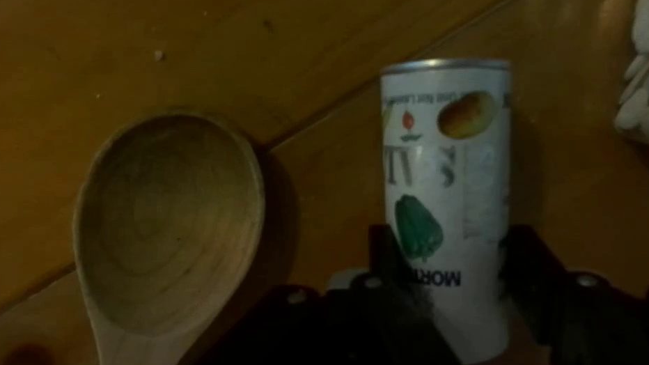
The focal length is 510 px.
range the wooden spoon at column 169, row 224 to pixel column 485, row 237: 9.8 centimeters.
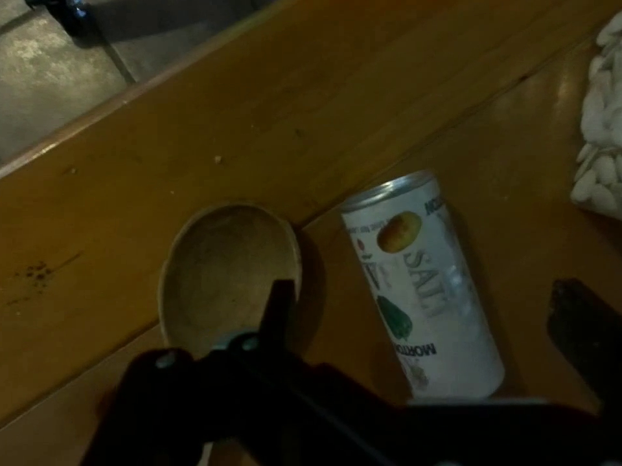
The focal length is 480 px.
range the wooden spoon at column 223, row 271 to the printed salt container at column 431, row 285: 8.2 centimeters.
